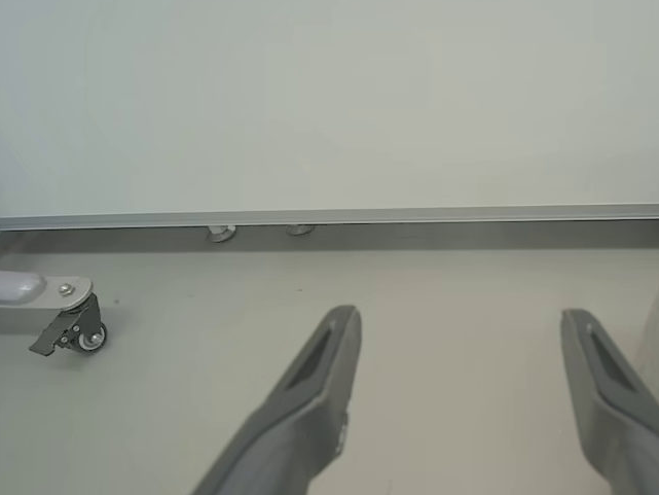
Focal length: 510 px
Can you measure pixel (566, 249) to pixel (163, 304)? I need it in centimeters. 48.7 centimeters
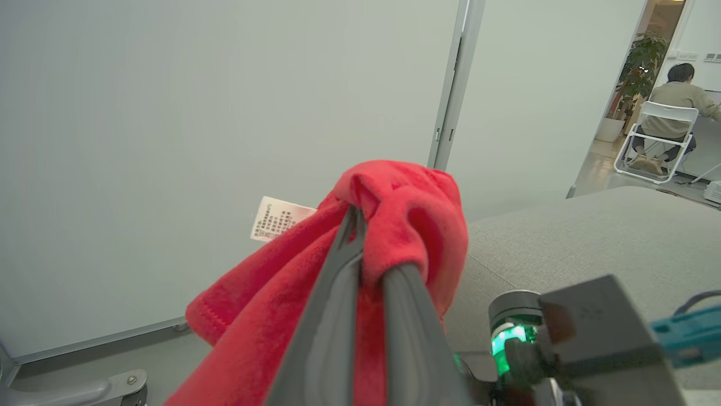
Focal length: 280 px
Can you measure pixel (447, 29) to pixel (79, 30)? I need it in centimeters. 68.7 centimeters
